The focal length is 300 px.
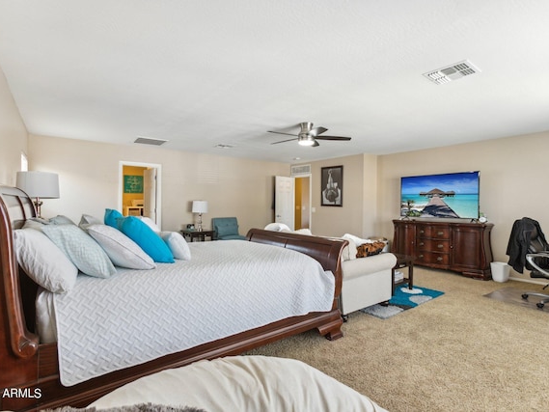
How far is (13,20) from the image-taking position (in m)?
1.95

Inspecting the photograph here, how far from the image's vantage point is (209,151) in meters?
6.65

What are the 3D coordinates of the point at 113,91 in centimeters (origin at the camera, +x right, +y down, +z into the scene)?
(-168, -120, 313)

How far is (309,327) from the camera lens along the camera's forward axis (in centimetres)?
245

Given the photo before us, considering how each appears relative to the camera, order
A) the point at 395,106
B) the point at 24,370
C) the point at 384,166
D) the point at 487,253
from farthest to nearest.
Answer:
the point at 384,166 → the point at 487,253 → the point at 395,106 → the point at 24,370

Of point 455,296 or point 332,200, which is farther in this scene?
point 332,200

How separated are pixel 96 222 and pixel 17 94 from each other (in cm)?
208

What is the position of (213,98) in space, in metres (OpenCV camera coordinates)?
(-0.68, -1.20, 3.33)

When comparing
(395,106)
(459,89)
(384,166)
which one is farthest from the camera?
(384,166)

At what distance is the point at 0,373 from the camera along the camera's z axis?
4.22ft

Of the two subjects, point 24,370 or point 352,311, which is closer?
point 24,370

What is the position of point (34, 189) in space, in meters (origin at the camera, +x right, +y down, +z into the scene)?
(-2.46, -0.17, 3.09)

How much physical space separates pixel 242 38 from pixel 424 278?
14.9 ft

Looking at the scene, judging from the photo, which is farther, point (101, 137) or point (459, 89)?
point (101, 137)

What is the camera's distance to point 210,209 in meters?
7.11

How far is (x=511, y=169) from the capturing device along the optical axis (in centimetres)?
485

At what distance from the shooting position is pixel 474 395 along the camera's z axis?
6.02 ft

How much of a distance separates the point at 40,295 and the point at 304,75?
2.47 meters

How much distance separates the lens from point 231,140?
17.8 ft

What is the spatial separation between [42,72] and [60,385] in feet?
8.65

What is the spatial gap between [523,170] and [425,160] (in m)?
1.62

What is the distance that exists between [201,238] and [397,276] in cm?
429

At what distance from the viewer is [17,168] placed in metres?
3.88
